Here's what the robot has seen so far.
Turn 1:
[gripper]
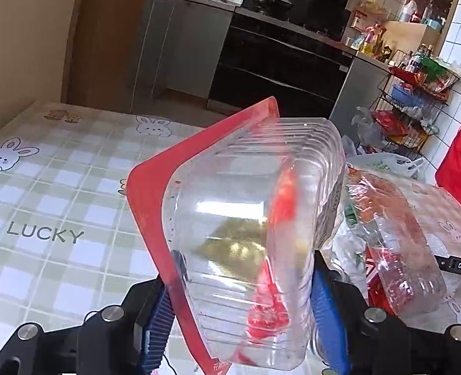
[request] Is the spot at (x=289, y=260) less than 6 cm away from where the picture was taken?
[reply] no
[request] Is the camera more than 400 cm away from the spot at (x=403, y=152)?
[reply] no
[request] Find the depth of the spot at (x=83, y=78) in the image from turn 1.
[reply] 72.4 cm
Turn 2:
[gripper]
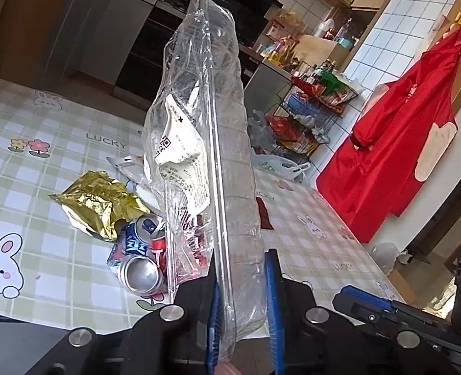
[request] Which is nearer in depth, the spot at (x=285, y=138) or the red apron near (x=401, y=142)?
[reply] the red apron near (x=401, y=142)
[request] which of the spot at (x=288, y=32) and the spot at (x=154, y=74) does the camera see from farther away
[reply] the spot at (x=288, y=32)
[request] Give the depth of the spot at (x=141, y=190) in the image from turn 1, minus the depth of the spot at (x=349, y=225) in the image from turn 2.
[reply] -97.7 cm
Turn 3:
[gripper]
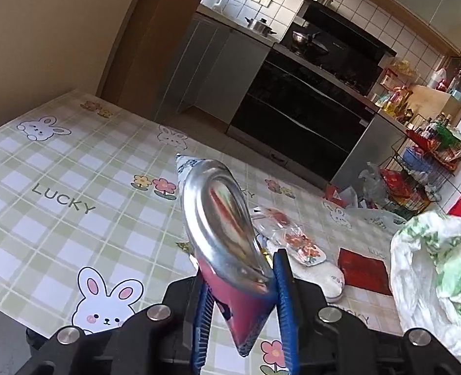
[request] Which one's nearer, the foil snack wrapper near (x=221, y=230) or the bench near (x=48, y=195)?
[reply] the foil snack wrapper
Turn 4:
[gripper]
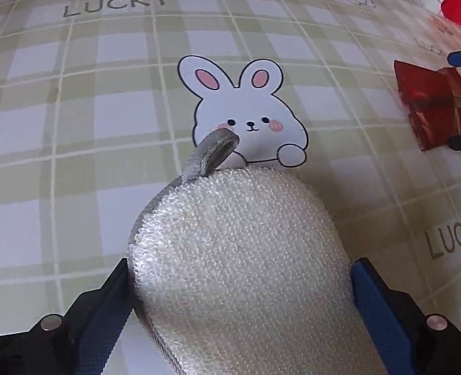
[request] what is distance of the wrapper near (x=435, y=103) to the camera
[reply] 22.1 cm
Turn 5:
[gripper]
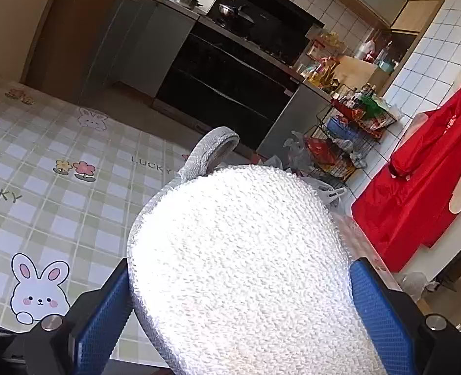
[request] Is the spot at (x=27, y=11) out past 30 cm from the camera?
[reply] yes
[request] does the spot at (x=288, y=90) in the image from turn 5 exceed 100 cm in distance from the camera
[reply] yes
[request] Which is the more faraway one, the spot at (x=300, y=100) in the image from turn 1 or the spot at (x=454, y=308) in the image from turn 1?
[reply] the spot at (x=300, y=100) in the image from turn 1
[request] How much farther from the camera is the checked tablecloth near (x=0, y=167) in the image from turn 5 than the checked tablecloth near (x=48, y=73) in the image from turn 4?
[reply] 20.7 cm
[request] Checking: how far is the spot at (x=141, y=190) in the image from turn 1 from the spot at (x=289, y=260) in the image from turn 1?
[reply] 6.0 cm
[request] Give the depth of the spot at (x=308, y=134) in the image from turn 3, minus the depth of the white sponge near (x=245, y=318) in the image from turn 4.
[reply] 213.0 cm
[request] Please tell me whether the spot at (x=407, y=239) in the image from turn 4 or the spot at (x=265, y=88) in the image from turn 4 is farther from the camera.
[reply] the spot at (x=265, y=88) in the image from turn 4
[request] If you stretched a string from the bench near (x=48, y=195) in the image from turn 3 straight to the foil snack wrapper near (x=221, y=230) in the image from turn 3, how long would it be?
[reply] 35.2 cm
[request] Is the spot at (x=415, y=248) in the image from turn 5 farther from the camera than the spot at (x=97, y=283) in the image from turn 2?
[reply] yes
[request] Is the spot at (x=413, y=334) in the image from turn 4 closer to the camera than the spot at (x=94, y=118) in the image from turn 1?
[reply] yes
